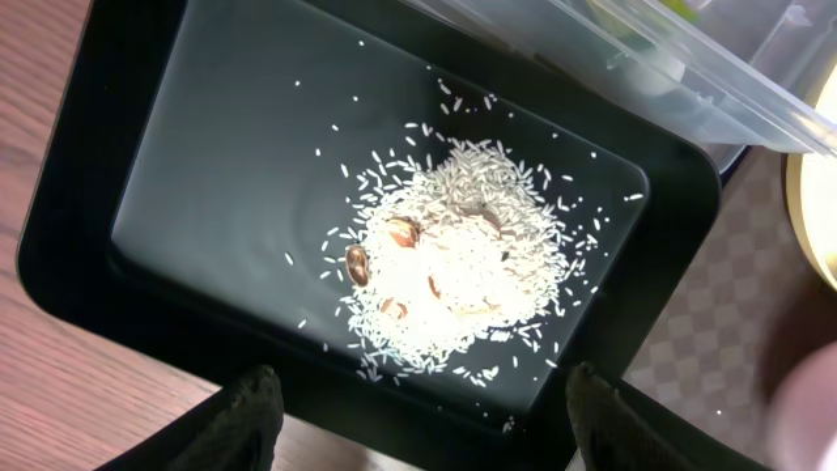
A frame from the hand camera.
end effector tip to the rice seen at (450, 267) distance (centimetres) = 12.0
TCP correction for the black tray seen at (79, 196) (centimetres; use signs: + is left and down) = (16.1, -0.2)
fingertip plane to the black tray seen at (79, 196) (centimetres) = 11.5
